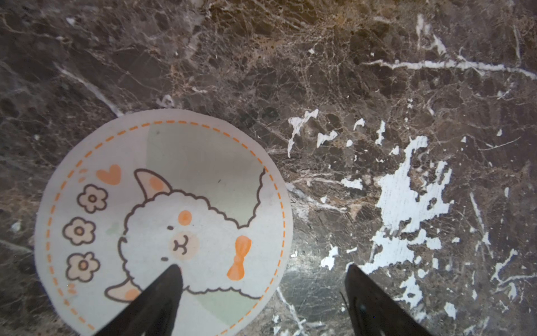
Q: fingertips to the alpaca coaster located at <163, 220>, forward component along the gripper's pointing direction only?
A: 0.04 m
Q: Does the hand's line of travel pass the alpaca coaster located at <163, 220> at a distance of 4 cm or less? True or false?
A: false
